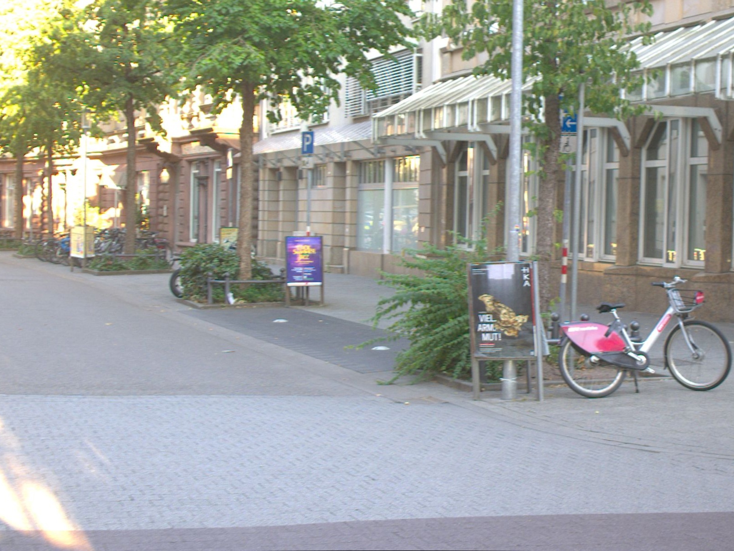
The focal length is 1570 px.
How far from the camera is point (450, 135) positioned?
30235 millimetres

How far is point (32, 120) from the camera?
53.3 m

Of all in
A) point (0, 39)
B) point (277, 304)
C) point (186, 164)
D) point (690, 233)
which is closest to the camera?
point (690, 233)

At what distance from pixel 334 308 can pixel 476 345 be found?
11660mm

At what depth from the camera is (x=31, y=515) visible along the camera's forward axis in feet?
26.4

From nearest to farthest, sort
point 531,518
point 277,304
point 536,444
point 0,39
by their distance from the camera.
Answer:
point 531,518, point 536,444, point 277,304, point 0,39

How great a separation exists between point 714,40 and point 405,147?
16.1 meters

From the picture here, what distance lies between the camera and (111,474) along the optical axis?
9.56 metres

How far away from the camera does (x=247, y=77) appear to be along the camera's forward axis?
1137 inches

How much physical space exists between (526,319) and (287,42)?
14480 mm

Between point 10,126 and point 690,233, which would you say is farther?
point 10,126

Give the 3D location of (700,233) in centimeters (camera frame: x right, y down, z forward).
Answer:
(504, -63, 2368)

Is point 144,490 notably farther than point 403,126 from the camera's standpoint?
No

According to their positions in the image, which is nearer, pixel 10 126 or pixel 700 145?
pixel 700 145

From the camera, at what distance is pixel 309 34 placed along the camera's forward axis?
27624mm

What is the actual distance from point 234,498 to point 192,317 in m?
17.3

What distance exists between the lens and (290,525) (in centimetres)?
808

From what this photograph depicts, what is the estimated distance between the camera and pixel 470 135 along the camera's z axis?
30.4 m

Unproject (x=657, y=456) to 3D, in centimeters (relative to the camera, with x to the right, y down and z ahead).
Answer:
(209, 129, 1128)

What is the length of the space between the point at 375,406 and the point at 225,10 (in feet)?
47.5

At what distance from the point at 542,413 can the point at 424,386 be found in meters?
2.41

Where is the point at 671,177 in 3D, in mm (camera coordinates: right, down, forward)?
(4873, -1551, 25116)

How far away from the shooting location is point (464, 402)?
14470mm
